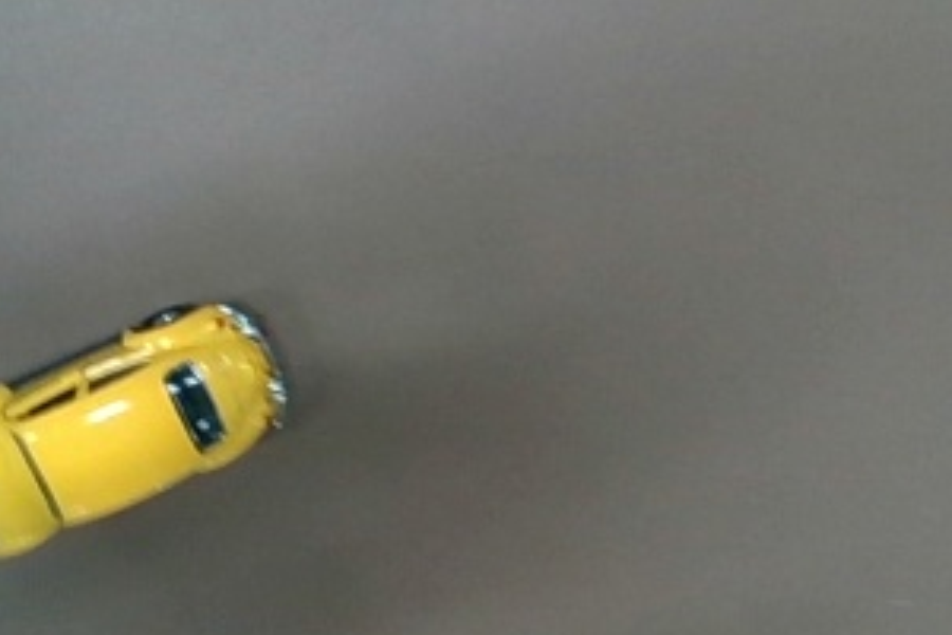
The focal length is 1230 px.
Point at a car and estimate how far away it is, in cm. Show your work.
Location: (99, 430)
Edges: (74, 358), (137, 504)
Span in the image = sqrt((137 - 74)^2 + (504 - 358)^2) = 159 px
Actual span: about 4.5 cm
Distance = focal length * actual span / span in the image = 1230 * 4.5 / 159 = 34.8 cm
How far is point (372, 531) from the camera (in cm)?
38.6
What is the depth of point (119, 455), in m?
0.343
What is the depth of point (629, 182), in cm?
36.4
